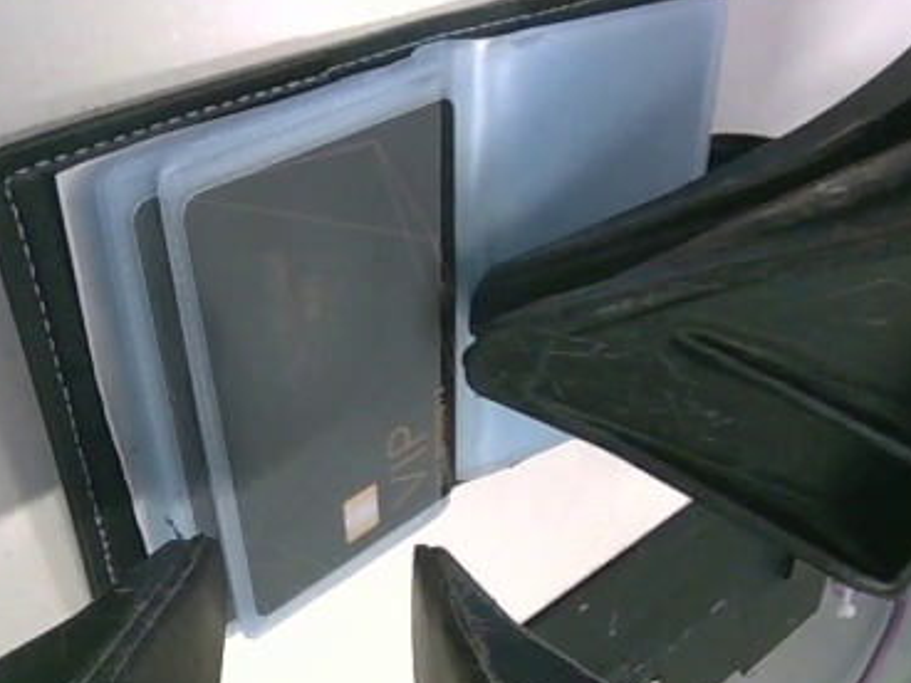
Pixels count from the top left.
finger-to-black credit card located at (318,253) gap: 48 millimetres
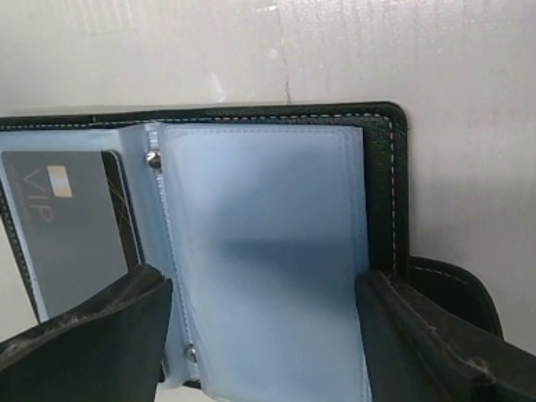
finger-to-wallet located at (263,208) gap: 20 millimetres
